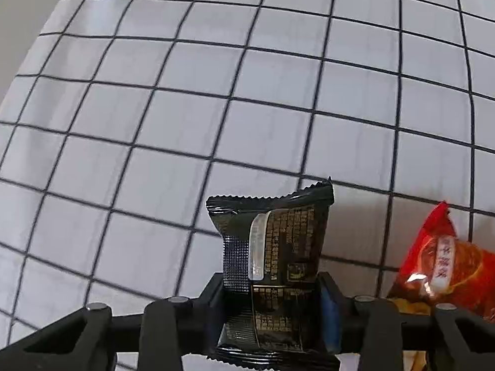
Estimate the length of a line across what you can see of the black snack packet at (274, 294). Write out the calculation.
Actual size ~ 6.2 cm
Edges: (269, 198), (278, 369)
Size in pixels = sqrt((278 - 269)**2 + (369 - 198)**2) = 171 px
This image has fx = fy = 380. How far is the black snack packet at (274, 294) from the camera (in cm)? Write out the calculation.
Distance from the camera = focal length * actual size / size in pixels = 380 * 6.2 / 171 = 13.8 cm
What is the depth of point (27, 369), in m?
0.057
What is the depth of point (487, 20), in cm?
22.3
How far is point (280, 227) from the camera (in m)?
0.131
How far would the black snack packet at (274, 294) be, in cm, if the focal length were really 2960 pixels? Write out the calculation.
Distance from the camera = focal length * actual size / size in pixels = 2960 * 6.2 / 171 = 107.3 cm
